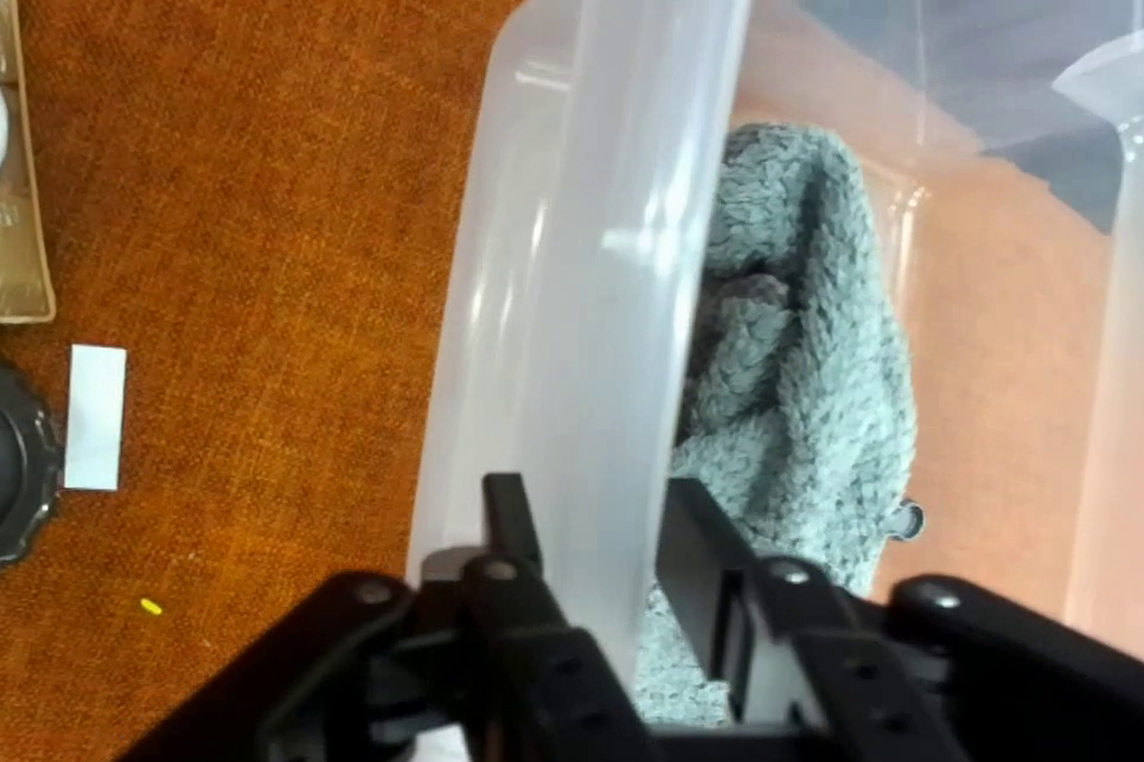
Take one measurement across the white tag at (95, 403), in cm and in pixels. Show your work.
True span ≈ 3.7 cm
Edges: (90, 488), (99, 348)
Span in pixels = √((99 − 90)² + (488 − 348)²) = 140 px
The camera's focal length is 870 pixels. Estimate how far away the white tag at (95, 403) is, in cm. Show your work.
Depth = focal length × true span / span in pixels = 870 × 3.7 / 140 = 23.0 cm
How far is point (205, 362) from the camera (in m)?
0.242
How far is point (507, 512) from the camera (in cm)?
15.0
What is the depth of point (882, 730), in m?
0.088
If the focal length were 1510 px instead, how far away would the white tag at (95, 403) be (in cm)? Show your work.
Depth = focal length × true span / span in pixels = 1510 × 3.7 / 140 = 39.9 cm
